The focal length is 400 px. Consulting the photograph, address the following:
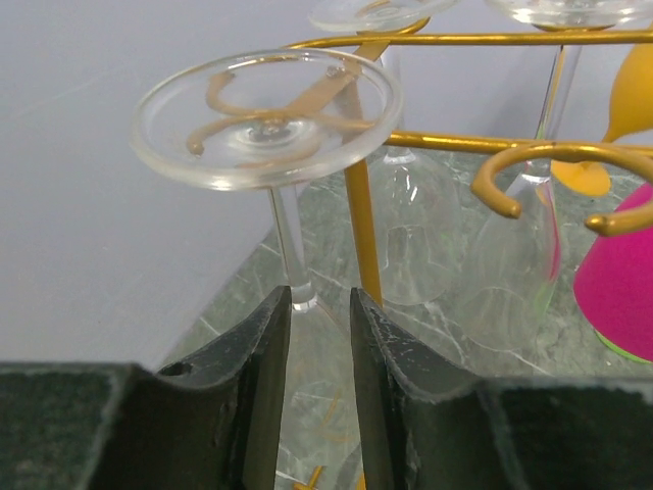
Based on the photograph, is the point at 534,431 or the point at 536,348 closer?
the point at 534,431

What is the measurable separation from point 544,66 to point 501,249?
540mm

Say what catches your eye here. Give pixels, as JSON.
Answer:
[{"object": "clear wine glass", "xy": [267, 121]}]

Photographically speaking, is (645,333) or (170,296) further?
(170,296)

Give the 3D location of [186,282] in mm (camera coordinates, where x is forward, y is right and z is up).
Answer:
(491, -171, -43)

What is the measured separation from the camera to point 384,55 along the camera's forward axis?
0.155 m

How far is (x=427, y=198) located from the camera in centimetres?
23.1

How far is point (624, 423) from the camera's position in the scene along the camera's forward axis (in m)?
0.033

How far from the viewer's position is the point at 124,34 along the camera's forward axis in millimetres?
351

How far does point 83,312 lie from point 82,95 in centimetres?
19.6

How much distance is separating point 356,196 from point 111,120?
291 millimetres

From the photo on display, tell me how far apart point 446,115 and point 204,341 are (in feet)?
1.899

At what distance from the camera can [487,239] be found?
23.5 centimetres

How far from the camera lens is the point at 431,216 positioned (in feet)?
0.780

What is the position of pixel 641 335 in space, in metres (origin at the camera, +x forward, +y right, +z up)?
(0.200, 0.160, -0.044)

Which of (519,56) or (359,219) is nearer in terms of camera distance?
(359,219)

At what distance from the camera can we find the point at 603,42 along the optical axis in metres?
0.134

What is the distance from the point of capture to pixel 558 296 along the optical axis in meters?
0.458
